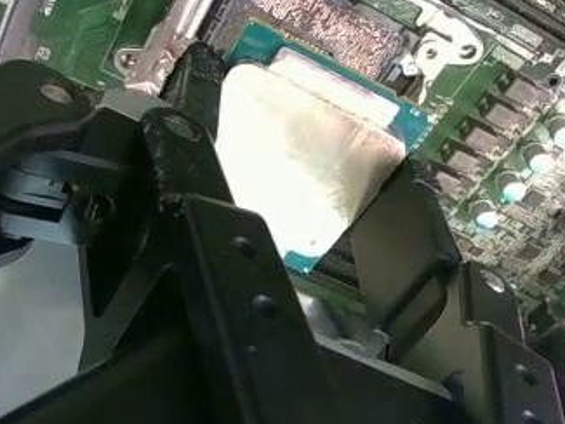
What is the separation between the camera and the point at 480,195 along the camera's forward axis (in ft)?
0.84

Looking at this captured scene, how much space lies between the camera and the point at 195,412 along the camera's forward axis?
2.81 inches

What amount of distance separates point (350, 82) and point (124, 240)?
0.196 ft

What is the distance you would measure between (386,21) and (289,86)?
0.287 ft

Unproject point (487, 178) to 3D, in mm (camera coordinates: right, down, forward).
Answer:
(74, -12, 251)

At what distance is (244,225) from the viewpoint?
0.09 m

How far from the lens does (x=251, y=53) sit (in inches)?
5.27

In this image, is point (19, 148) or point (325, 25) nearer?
point (19, 148)

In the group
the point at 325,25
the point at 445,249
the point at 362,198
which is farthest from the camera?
the point at 325,25

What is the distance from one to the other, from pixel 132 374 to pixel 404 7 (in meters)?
0.17

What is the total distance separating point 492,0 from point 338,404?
0.558 feet

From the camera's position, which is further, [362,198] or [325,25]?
[325,25]

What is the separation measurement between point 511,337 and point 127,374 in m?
0.06

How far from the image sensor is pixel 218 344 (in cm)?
7.2

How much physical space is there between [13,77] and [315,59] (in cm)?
6.1

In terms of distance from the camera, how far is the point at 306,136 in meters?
0.14

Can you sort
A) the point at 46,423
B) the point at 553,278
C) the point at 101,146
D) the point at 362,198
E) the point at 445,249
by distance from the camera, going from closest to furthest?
the point at 46,423
the point at 101,146
the point at 445,249
the point at 362,198
the point at 553,278

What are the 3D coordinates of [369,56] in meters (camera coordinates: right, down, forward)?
(0.027, -0.049, 0.218)

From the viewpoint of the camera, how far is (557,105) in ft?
0.77

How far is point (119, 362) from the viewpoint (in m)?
0.07

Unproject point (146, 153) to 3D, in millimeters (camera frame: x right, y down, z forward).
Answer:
(-20, -9, 102)

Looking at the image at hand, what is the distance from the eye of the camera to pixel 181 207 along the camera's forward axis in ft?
0.29
